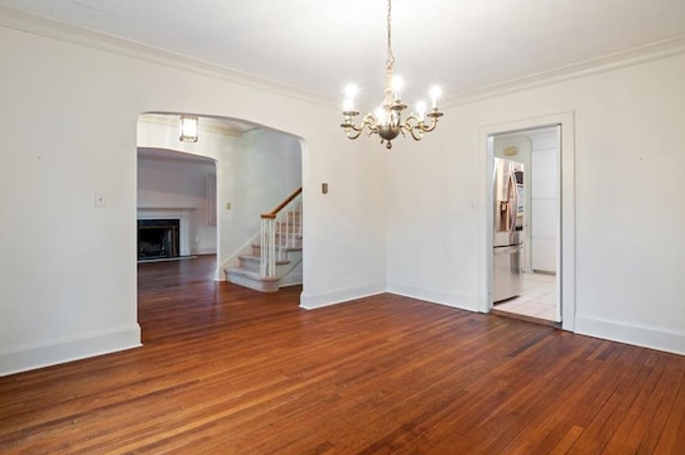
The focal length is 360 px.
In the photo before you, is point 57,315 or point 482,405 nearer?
point 482,405

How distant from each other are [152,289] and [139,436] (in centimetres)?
422

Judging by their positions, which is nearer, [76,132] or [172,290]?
[76,132]

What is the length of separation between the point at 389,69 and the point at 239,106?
203 cm

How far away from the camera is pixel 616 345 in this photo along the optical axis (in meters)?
3.40

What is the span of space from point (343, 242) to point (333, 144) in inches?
53.6

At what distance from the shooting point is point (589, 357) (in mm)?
3140

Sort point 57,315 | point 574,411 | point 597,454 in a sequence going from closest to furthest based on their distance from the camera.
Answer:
point 597,454 → point 574,411 → point 57,315

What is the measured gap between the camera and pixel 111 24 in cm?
283

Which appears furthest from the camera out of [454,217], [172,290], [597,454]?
[172,290]

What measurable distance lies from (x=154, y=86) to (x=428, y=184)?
11.4 feet

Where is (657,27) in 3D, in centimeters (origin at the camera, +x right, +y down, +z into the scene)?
(251, -160, 282)

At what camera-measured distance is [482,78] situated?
3984 millimetres

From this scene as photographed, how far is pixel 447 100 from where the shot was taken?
15.2 feet

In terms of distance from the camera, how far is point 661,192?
127 inches

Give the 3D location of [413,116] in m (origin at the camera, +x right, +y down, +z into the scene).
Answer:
(0.52, -0.82, 2.62)

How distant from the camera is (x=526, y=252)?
752cm

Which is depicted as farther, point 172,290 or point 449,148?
point 172,290

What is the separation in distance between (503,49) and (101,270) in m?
4.09

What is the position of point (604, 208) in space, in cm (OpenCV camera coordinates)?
(258, -19, 355)

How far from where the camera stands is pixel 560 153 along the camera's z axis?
389cm

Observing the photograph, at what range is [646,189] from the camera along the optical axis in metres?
3.31

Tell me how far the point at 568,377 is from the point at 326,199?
316 centimetres
